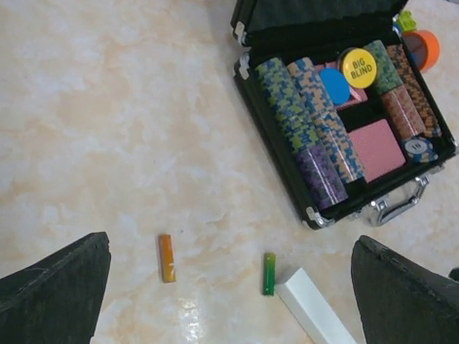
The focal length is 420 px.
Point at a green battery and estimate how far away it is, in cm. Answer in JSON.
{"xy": [269, 279], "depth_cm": 42.6}
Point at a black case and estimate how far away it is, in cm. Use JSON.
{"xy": [318, 4], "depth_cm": 49.8}
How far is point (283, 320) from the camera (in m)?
0.427
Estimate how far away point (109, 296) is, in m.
0.356
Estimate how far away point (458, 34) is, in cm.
77.1
